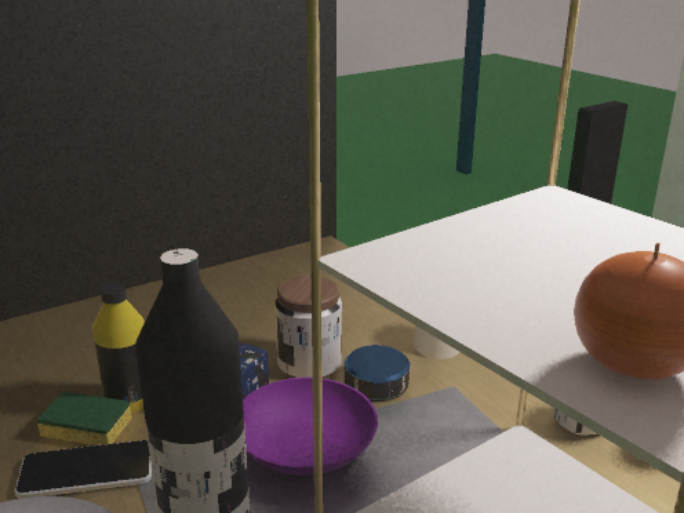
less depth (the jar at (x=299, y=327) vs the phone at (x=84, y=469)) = The phone
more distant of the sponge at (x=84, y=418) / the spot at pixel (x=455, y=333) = The sponge at (x=84, y=418)
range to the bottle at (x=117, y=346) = 89cm
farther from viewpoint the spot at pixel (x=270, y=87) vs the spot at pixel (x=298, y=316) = The spot at pixel (x=270, y=87)
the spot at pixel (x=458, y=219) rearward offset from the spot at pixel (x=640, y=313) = 27cm
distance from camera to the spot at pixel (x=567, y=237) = 66cm
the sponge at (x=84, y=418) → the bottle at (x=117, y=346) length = 9cm
